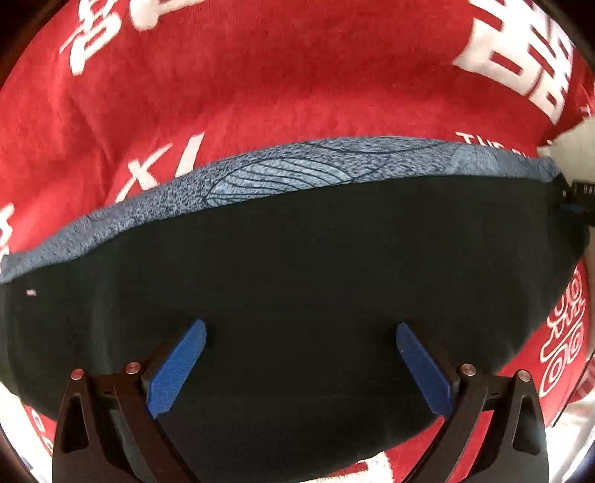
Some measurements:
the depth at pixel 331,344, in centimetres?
11 centimetres

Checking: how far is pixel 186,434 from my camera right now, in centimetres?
9 centimetres

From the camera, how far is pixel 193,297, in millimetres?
121 millimetres

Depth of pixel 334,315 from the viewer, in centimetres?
11 centimetres

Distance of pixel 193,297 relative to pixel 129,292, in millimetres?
57 millimetres

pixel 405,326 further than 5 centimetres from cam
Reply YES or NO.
YES

